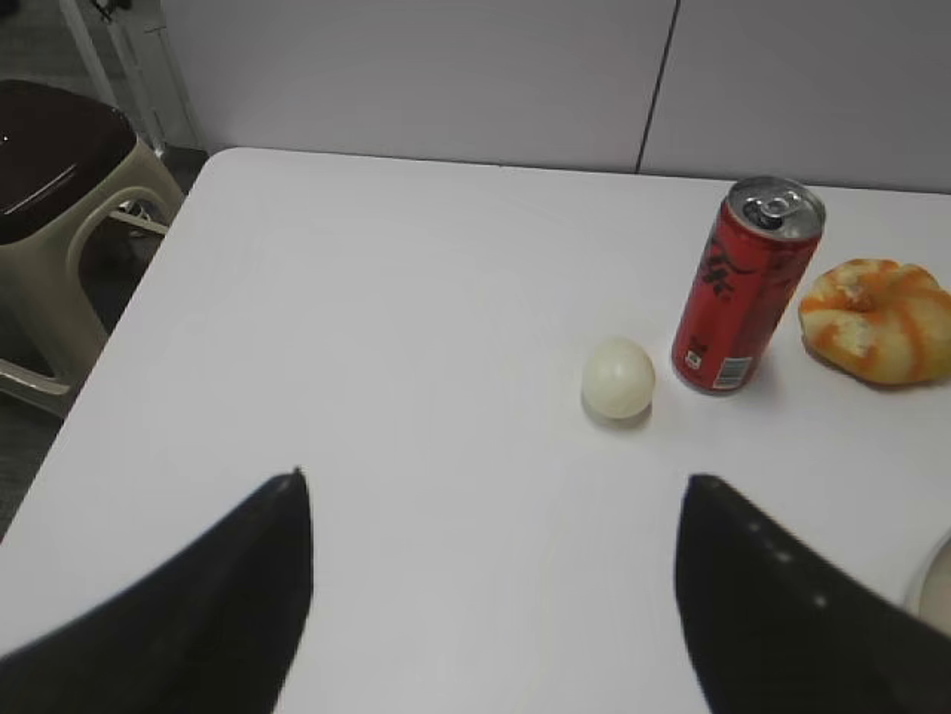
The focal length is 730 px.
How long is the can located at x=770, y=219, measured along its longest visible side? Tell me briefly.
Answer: The overall length of the can located at x=770, y=219 works out to 143 mm.
